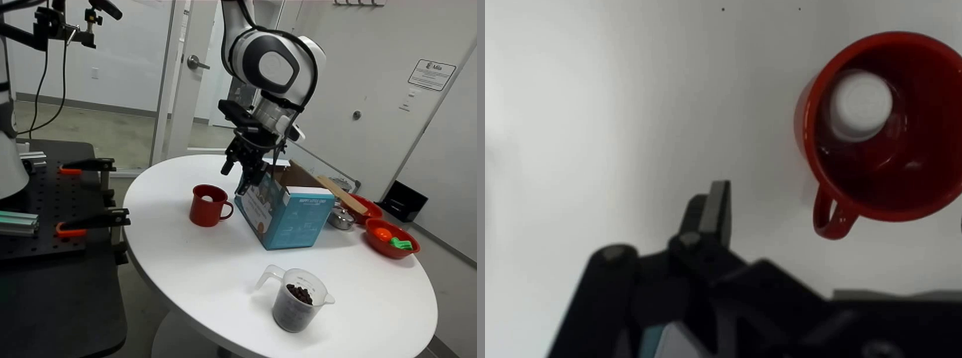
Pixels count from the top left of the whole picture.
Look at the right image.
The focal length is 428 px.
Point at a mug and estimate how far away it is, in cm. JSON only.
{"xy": [937, 136], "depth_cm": 22.5}
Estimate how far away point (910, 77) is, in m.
0.230
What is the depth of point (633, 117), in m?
0.279
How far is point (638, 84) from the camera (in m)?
0.277
